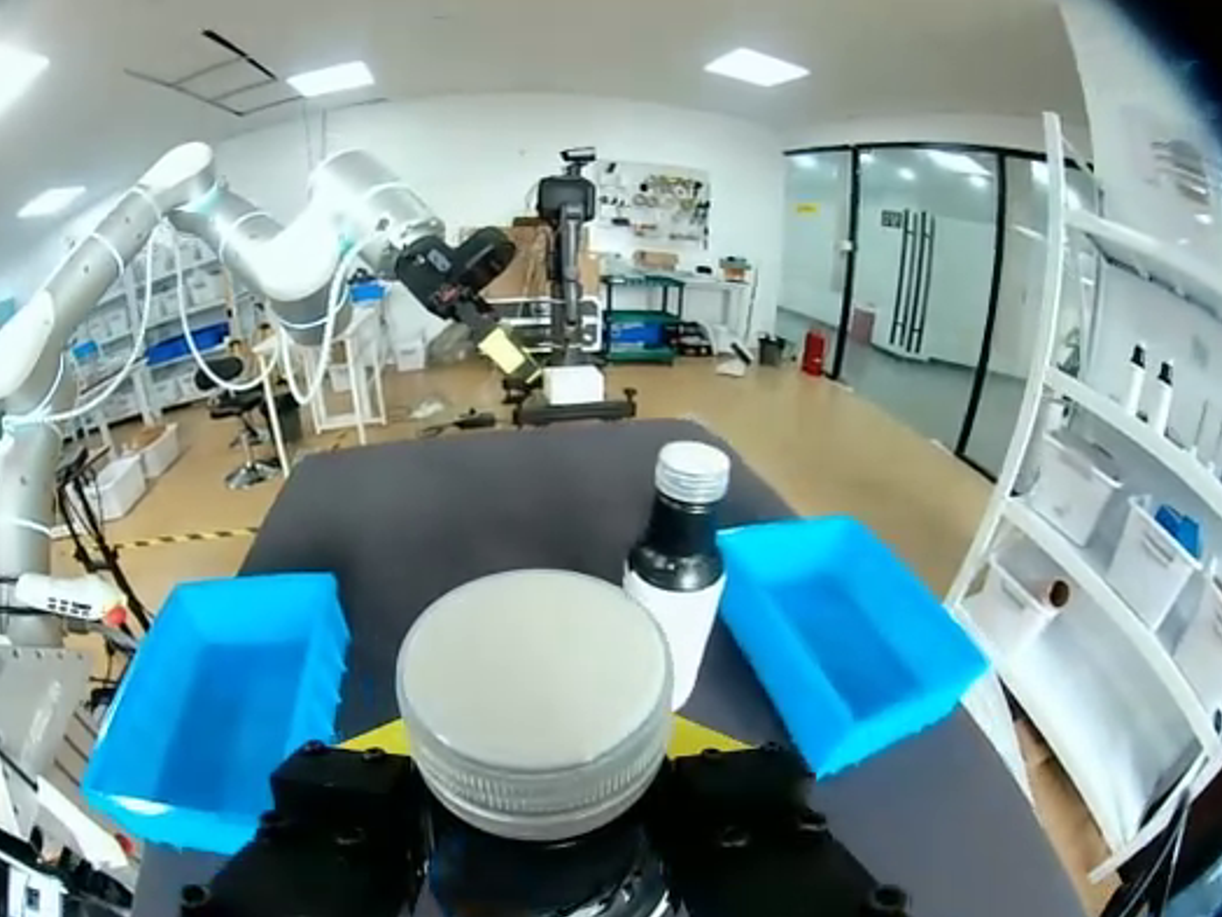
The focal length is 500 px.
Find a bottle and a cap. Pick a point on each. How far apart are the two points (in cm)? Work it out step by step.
Bottle: pixel (672, 572), depth ≈ 28.0 cm
Cap: pixel (532, 675), depth ≈ 7.9 cm
Gap in the image plane ≈ 6.7 cm
Depth gap = 28.0 - 7.9 = 20.1 cm
Straight-line distance = sqrt(gap in the image plane^2 + depth gap^2) = sqrt(6.7^2 + 20.1^2) = 21.2 cm
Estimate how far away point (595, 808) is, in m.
0.077
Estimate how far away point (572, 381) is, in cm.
257.7
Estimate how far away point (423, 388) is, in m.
3.339
